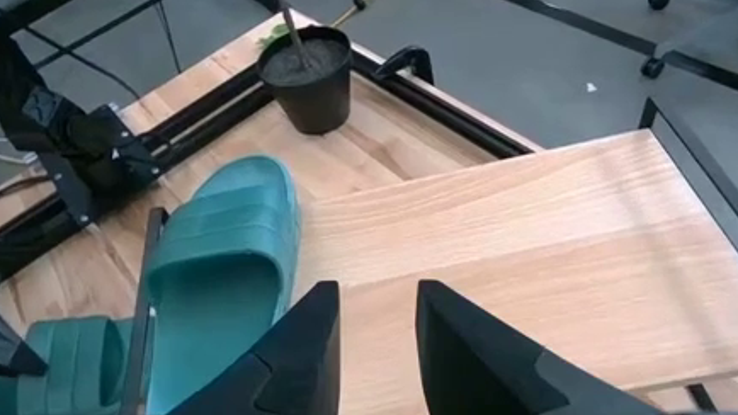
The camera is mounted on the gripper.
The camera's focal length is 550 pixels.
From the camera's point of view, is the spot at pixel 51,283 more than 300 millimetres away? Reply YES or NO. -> YES
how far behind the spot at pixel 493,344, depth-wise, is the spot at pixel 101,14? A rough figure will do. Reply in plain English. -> The spot at pixel 101,14 sits 2904 millimetres further back.
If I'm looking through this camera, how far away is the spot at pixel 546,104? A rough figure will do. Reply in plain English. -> Roughly 2056 millimetres from the viewpoint.
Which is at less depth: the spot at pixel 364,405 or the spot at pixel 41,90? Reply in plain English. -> Pretty sure it's the spot at pixel 364,405.
